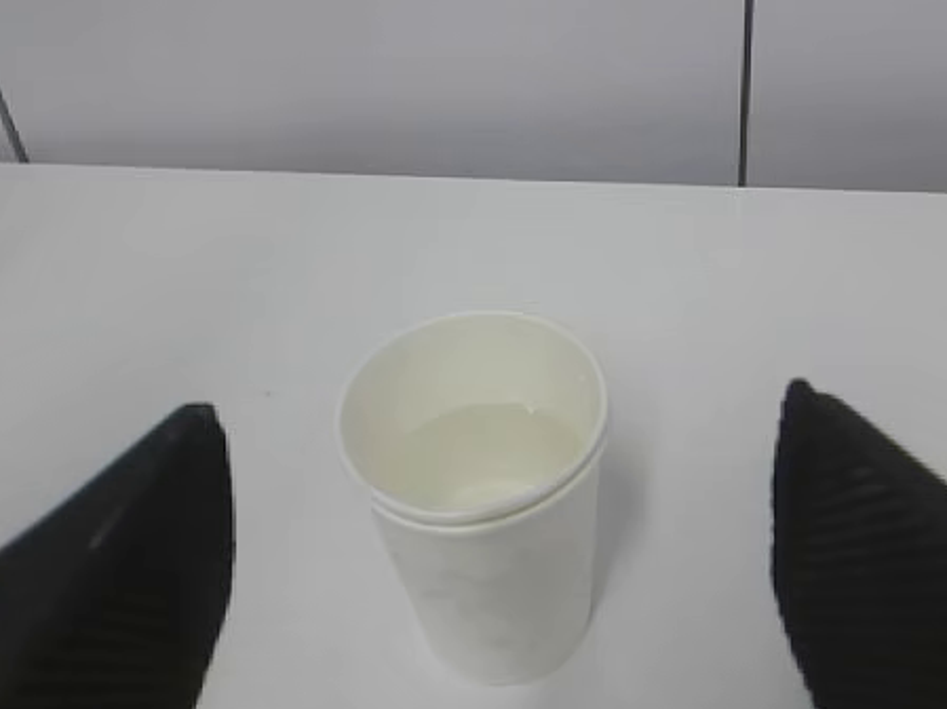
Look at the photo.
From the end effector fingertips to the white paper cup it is 7.5in.
